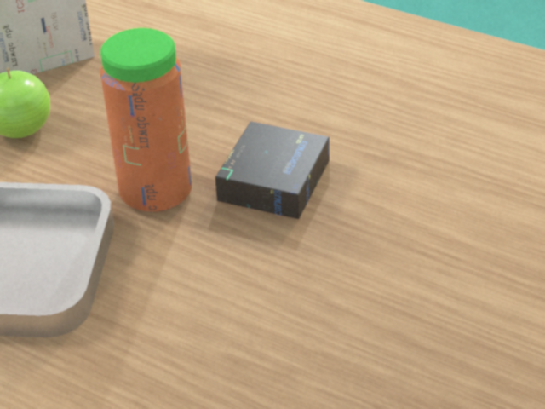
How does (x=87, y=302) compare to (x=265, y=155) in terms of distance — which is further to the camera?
(x=265, y=155)

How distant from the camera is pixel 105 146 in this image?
990 millimetres

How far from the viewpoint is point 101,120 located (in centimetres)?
102.0

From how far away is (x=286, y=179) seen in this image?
905mm

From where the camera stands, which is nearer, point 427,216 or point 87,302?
point 87,302

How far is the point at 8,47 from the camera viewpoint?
3.444 feet

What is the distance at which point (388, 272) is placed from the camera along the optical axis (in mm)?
859

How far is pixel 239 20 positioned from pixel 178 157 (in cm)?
30.2

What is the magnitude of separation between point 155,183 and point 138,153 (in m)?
0.03

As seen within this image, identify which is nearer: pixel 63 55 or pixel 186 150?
pixel 186 150

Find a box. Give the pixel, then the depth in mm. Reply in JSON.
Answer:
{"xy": [272, 169], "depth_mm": 914}

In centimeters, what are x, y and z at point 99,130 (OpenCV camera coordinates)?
(-15.9, -6.8, 100.8)

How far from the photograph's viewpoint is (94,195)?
90.4 cm

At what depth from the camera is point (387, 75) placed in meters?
1.06

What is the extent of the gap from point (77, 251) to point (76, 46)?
0.28 m

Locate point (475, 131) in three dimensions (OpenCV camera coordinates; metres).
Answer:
(0.183, -0.066, 0.992)

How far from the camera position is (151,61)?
0.83 m

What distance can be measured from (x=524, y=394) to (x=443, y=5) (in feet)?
6.58
